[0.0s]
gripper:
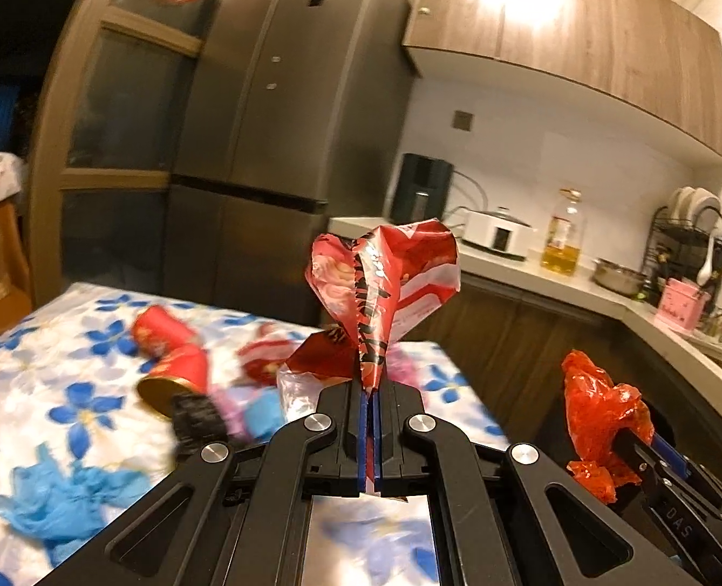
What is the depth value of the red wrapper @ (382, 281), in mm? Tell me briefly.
The camera is 131 mm from the red wrapper @ (382, 281).
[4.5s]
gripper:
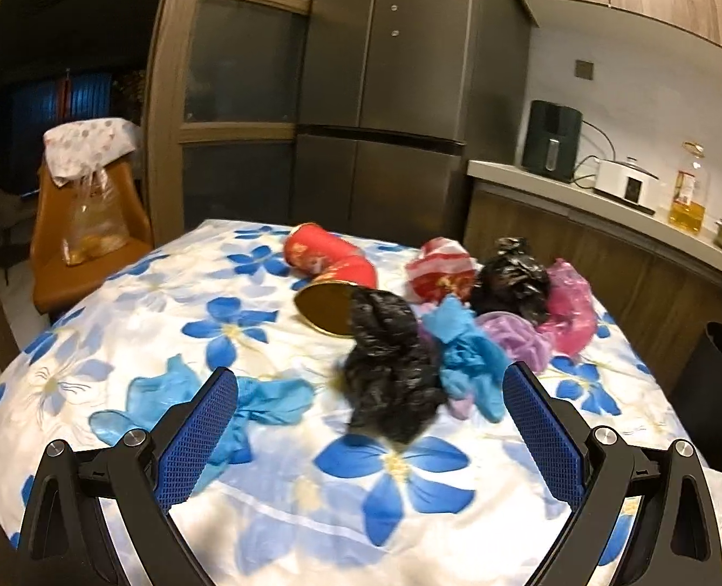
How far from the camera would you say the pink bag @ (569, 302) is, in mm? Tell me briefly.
I'd say 311 mm.
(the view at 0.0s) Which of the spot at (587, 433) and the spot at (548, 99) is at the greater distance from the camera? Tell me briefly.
The spot at (548, 99), it's more distant.
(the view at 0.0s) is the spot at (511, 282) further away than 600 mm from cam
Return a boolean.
true
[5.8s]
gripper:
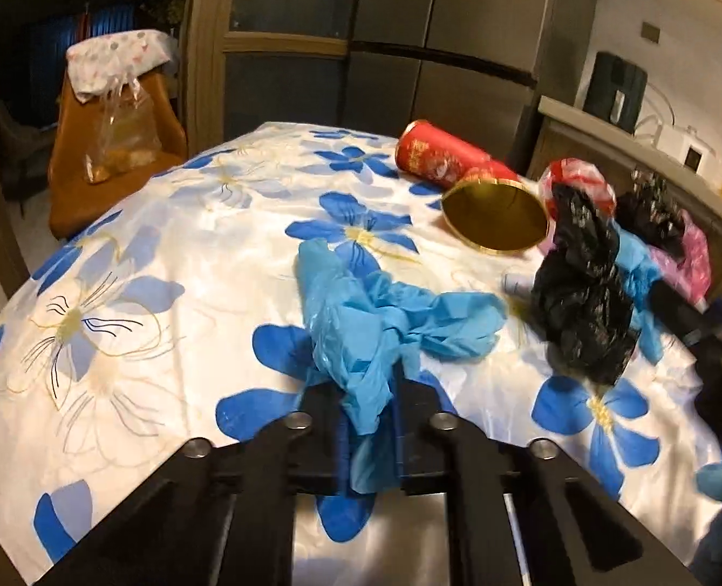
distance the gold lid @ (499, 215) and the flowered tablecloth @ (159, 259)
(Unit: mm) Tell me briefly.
Approximately 236 mm.
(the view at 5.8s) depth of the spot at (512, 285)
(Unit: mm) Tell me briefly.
Depth: 213 mm.
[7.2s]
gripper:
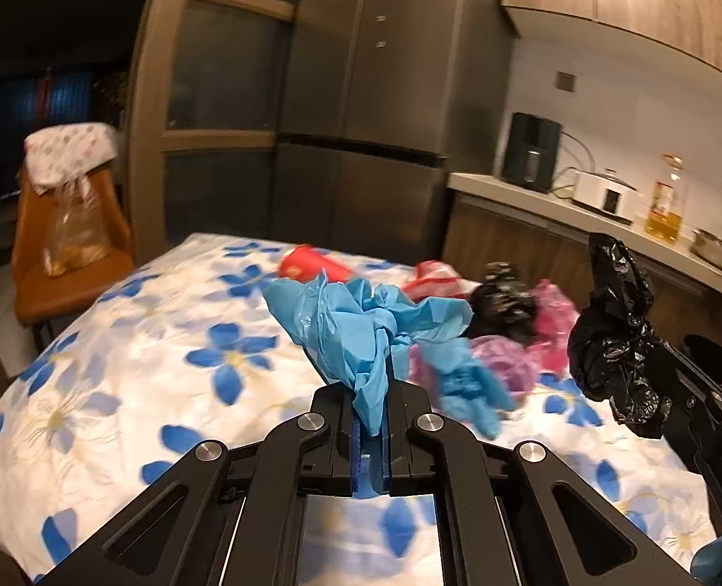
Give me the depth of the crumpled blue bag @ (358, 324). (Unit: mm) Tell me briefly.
About 107 mm.
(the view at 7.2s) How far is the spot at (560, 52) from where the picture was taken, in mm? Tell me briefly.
It's about 991 mm away.
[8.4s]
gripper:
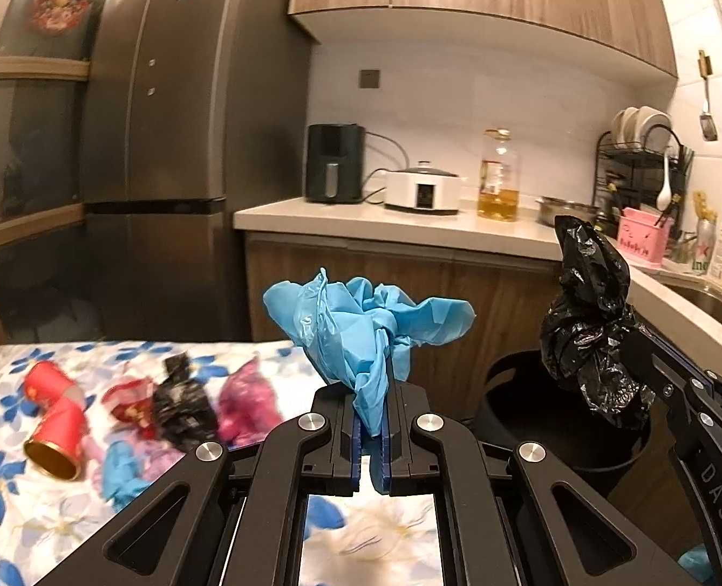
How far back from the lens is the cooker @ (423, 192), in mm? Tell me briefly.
Around 1026 mm.
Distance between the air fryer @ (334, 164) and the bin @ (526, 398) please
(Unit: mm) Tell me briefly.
Straight line: 967 mm.
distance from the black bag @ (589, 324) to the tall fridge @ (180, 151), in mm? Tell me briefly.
Around 964 mm, point to point.
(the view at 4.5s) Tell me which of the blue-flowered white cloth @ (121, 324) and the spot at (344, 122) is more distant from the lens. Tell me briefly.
It's the spot at (344, 122).
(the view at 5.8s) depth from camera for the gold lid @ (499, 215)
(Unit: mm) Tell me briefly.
The camera is 231 mm from the gold lid @ (499, 215).
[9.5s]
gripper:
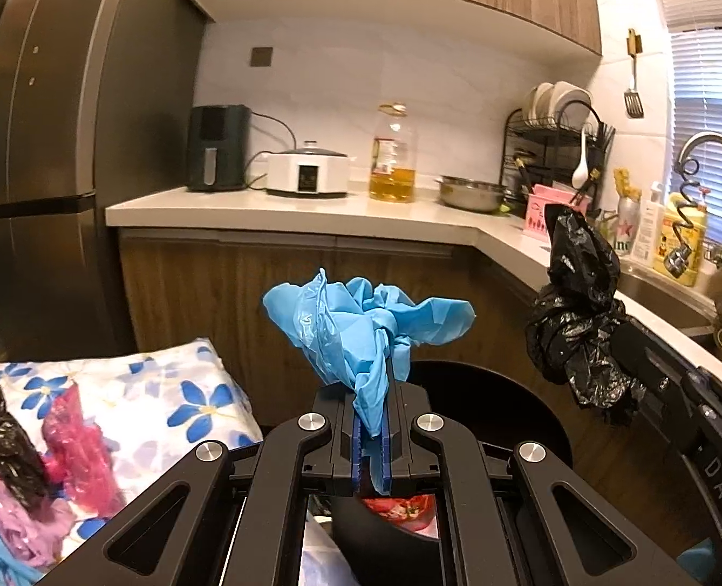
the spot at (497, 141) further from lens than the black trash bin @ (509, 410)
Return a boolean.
true
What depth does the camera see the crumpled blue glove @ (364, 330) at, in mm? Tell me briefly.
Depth: 108 mm.
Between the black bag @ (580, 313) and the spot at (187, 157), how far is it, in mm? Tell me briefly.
They're about 1156 mm apart.
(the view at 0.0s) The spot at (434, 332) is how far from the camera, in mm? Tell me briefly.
Estimated at 1018 mm.
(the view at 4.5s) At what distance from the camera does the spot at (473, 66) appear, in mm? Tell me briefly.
Depth: 755 mm.
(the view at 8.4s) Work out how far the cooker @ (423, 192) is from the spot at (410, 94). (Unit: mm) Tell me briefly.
Just about 541 mm.
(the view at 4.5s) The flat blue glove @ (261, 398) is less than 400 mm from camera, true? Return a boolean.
true
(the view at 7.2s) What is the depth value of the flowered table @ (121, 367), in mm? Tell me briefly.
It's roughly 240 mm from the lens.
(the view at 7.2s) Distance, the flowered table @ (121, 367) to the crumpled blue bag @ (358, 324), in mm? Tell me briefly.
roughly 265 mm
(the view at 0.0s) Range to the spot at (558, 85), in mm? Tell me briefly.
About 912 mm.
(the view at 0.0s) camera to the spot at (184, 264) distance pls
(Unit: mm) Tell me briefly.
The depth is 1174 mm.
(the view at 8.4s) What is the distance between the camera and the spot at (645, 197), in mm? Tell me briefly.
The camera is 841 mm from the spot at (645, 197).
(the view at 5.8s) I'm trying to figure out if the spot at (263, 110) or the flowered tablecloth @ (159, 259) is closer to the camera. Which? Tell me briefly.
The flowered tablecloth @ (159, 259), I think.
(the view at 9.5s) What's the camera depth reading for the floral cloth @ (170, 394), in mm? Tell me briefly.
Somewhere near 362 mm.
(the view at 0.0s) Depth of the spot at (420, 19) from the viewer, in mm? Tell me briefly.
It's about 961 mm away.
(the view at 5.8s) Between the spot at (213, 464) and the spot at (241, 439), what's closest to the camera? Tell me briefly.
The nearer one is the spot at (213, 464).
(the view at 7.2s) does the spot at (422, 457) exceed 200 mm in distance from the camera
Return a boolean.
false
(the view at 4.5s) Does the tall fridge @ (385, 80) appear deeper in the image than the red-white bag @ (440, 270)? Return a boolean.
true
